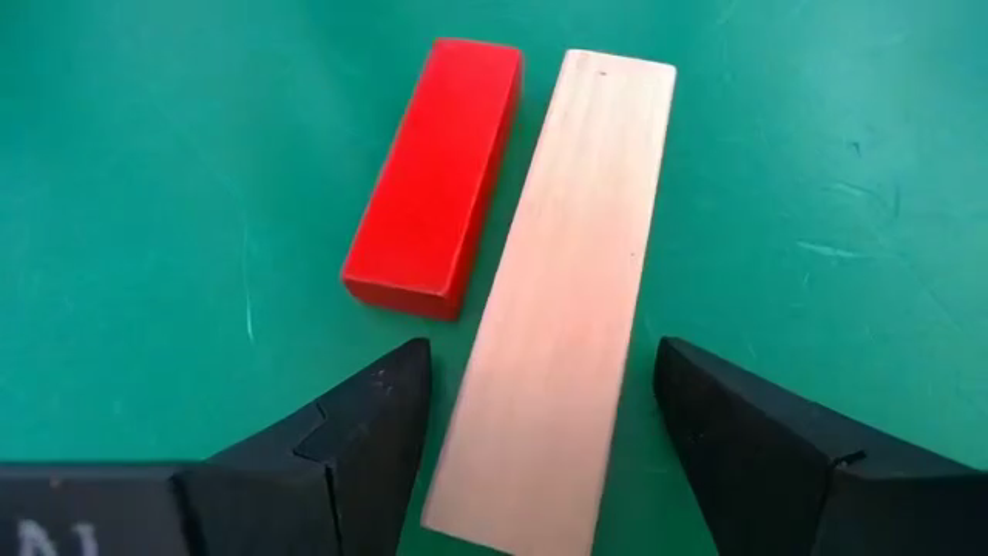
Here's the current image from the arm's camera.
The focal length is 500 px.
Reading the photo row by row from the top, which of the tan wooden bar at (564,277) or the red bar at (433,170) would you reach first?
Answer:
The red bar
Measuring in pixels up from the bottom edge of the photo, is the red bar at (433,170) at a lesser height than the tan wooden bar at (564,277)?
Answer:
No
